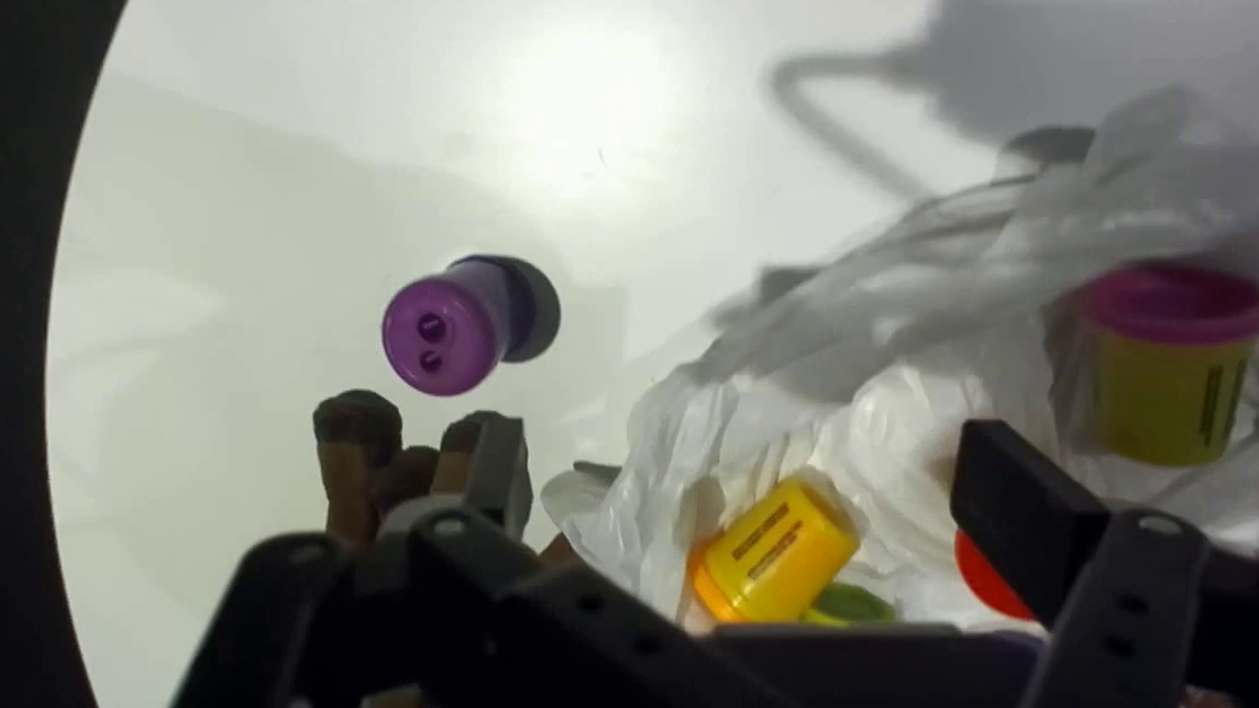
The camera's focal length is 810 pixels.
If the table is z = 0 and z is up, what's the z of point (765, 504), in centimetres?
2.9 centimetres.
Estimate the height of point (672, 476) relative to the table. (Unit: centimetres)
6.4 centimetres.
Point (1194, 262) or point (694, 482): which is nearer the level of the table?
Point (1194, 262).
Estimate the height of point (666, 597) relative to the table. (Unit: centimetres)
6.8 centimetres.
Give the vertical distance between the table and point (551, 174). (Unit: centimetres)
0.0 centimetres.
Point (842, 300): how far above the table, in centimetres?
6.0 centimetres.
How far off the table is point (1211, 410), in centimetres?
4.3 centimetres.
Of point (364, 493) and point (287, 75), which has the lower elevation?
Point (287, 75).
